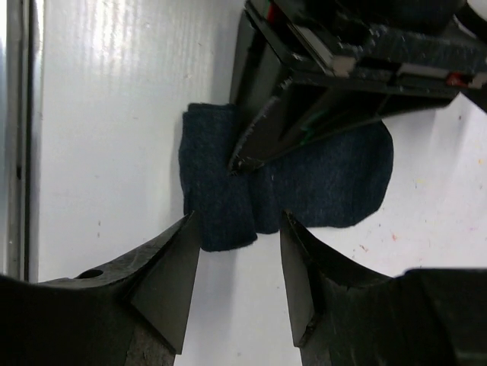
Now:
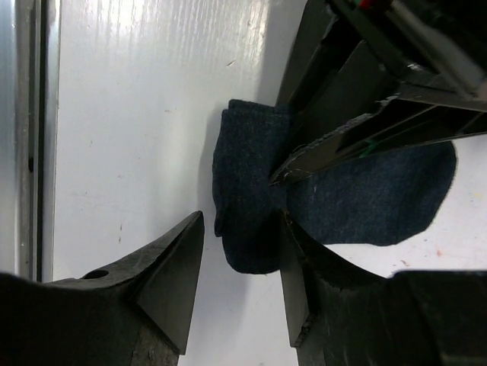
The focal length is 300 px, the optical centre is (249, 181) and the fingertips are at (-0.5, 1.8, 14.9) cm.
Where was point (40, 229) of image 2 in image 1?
[27, 230]
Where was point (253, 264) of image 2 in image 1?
[218, 242]
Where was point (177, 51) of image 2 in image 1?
[142, 69]
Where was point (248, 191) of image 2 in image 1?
[205, 177]
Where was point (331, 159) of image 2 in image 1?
[276, 147]
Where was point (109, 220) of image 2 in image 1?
[89, 216]
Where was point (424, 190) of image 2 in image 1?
[371, 173]
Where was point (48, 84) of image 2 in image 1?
[34, 101]
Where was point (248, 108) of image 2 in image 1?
[199, 107]
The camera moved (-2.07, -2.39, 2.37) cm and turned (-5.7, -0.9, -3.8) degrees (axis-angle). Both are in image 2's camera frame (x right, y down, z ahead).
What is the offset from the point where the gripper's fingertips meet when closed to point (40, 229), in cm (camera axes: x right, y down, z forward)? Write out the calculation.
Same point in image 1: (27, 230)
Lens distortion: small
With the camera's turn undone = (27, 230) rotated by (5.7, 0.9, 3.8) degrees = (34, 185)
Shift in y = 185 − 229 = -44 px
Pixels from centre = 185 − 181 = 4 px
Depth = (focal length × move down − pixels from centre × move ahead) ÷ shift = (300 × (-2.39) − 4 × 2.37) ÷ (-44) = (-717 − 9.48) ÷ (-44) = -726.48 ÷ (-44) = 16.5 cm
Right of the camera ≈ -11.7 cm
Down from the camera ≈ 2.7 cm
From the fingertips = (right, down, depth) − fingertips = (-11.7, 2.7, 16.5) − (-0.5, 1.8, 14.9) = (-11.2, 0.9, 1.6) cm
Between the fingers? no
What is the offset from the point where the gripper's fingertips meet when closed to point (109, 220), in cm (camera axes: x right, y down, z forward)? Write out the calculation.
Same point in image 1: (89, 216)
Lens distortion: small
With the camera's turn undone = (89, 216) rotated by (5.7, 0.9, 3.8) degrees = (95, 175)
Shift in y = 175 − 220 = -45 px
Pixels from centre = 175 − 181 = -6 px
Depth = (focal length × move down − pixels from centre × move ahead) ÷ shift = (300 × (-2.39) − (-6) × 2.37) ÷ (-45) = (-717 − (-14.22)) ÷ (-45) = -702.78 ÷ (-45) = 15.6 cm
Right of the camera = (x − centre x) × depth ÷ focal length = (109 − 249) × 15.6 ÷ 300 = -7.3 cm
Down from the camera = (y − centre y) × depth ÷ focal length = (220 − 181) × 15.6 ÷ 300 = 2.0 cm
From the fingertips = (right, down, depth) − fingertips = (-7.3, 2.0, 15.6) − (-0.5, 1.8, 14.9) = (-6.8, 0.2, 0.7) cm
Between the fingers? no
